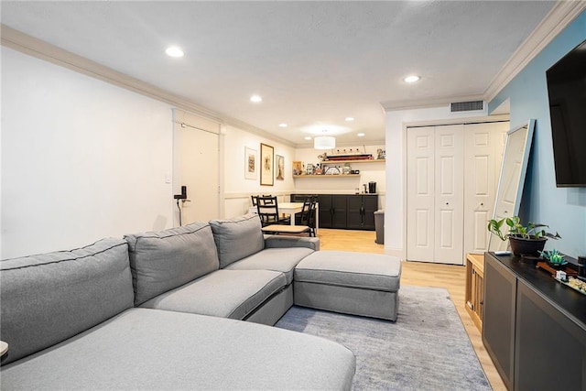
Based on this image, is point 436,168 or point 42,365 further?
point 436,168

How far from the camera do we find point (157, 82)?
3.41 meters

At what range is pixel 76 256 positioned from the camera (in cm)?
143

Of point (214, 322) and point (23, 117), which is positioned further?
point (23, 117)

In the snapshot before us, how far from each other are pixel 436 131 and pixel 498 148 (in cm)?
85

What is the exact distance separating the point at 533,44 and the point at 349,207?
5.43m

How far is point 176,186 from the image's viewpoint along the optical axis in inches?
155

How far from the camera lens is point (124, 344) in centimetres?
121

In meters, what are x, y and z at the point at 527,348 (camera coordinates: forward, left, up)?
(1.35, -1.11, -0.73)

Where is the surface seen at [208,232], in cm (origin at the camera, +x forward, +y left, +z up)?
(245, 73, -32)

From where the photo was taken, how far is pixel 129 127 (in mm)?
3289

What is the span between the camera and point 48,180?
251cm

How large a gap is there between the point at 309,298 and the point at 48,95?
2.96 metres

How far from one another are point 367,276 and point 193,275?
55.1 inches

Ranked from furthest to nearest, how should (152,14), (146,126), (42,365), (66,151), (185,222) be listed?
1. (185,222)
2. (146,126)
3. (66,151)
4. (152,14)
5. (42,365)

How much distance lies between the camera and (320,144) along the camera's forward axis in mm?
6027

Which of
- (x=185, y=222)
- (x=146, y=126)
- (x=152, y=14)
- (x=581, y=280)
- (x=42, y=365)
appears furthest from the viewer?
(x=185, y=222)

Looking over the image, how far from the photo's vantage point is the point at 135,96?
3359 millimetres

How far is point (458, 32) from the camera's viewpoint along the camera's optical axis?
231 centimetres

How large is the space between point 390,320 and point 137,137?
3347mm

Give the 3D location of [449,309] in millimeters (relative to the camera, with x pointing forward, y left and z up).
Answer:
(2656, -1460, -1062)

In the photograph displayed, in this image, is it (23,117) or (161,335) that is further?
(23,117)

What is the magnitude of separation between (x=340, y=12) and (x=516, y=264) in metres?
2.03
